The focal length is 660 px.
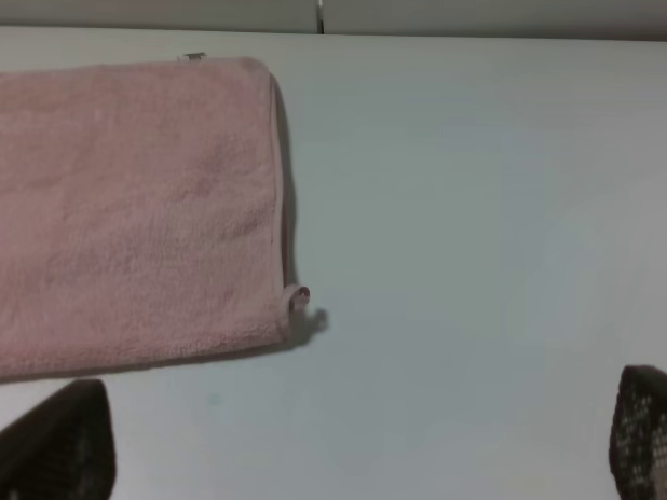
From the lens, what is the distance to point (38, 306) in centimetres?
44.4

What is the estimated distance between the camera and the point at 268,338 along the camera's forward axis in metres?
0.42

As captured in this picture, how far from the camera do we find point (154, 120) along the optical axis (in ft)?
1.86

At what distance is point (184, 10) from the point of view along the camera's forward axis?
2.118 ft

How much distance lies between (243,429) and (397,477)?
0.10 m

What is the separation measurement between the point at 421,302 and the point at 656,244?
18.0 centimetres

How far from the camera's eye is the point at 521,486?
36.7 centimetres

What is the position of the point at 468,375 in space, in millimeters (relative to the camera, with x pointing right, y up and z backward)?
(85, -79, -412)

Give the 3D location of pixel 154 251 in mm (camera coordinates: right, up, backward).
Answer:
(-128, -1, -473)

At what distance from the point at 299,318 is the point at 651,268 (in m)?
0.25

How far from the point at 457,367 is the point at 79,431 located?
34.0cm

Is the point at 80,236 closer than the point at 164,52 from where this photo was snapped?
Yes

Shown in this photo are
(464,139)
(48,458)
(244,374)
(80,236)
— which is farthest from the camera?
(464,139)

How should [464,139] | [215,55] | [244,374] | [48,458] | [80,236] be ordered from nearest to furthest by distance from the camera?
[48,458]
[244,374]
[80,236]
[464,139]
[215,55]

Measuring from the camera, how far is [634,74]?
607 mm

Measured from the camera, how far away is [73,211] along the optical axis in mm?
499

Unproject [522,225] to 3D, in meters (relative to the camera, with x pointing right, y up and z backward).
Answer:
(0.142, 0.018, -0.492)

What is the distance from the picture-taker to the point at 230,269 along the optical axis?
461 millimetres

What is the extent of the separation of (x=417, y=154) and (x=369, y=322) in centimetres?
17.2

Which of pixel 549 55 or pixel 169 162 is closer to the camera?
pixel 169 162

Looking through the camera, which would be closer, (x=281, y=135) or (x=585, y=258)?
(x=585, y=258)

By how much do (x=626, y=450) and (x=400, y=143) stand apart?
1.515 feet

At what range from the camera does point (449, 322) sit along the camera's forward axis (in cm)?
43.8
